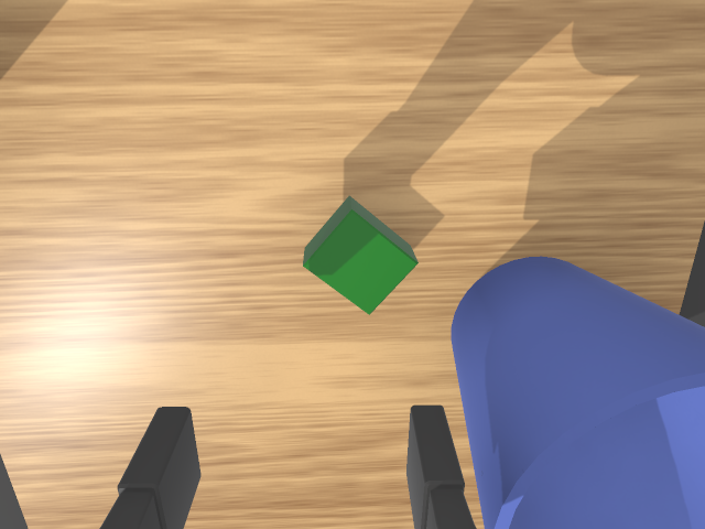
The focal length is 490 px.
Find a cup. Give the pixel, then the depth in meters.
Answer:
(567, 379), 0.100 meters

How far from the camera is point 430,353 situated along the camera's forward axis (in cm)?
18.2

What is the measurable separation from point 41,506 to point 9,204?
0.128 metres

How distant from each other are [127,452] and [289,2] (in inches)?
6.75

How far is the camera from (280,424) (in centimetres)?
19.1

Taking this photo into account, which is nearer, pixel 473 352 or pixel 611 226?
pixel 473 352

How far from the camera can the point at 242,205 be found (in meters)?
0.157

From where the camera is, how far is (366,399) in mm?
188

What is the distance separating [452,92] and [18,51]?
0.405 ft

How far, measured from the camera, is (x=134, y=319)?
0.170 meters

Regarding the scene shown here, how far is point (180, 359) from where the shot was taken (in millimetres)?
177

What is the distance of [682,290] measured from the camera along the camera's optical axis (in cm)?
17.7

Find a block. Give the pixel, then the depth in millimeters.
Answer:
[359, 256], 147 millimeters

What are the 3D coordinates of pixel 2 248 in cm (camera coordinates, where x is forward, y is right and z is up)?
(15.8, -11.3, 0.5)

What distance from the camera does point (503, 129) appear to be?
0.499 ft

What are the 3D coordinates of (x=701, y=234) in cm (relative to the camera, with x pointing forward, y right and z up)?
(17.1, 12.1, 1.1)

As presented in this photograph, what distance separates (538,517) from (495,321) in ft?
0.186

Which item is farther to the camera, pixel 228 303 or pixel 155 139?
pixel 228 303
